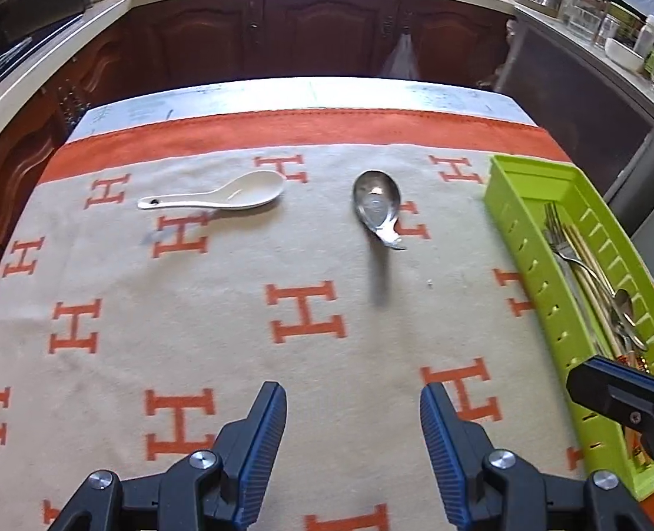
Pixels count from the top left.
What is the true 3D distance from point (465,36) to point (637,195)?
roughly 674 millimetres
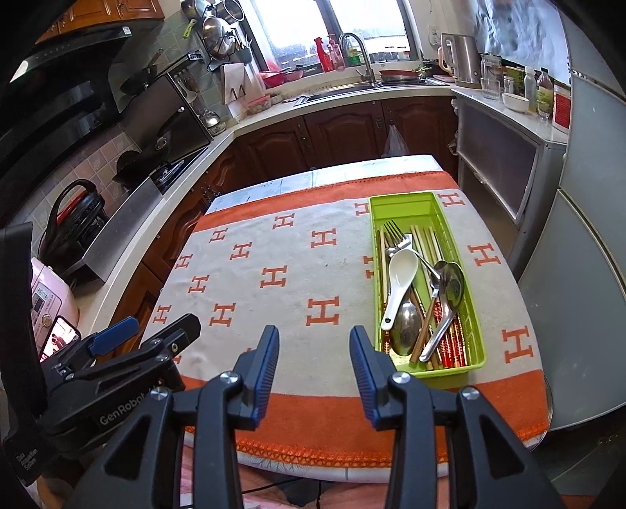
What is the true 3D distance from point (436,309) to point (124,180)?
roughly 1094 millimetres
